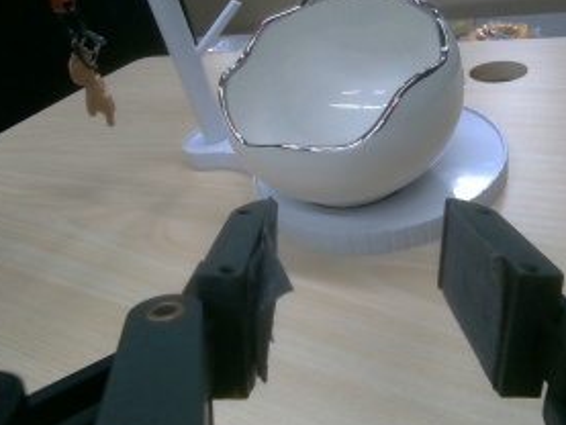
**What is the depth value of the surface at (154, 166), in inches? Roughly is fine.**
16 in

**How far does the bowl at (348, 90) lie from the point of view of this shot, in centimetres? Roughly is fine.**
29 cm

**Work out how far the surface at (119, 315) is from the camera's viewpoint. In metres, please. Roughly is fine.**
0.26 m

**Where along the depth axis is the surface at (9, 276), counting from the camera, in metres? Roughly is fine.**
0.31 m

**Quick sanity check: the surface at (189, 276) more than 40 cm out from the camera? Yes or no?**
No

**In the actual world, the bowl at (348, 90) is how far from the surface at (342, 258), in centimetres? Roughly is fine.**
11 cm

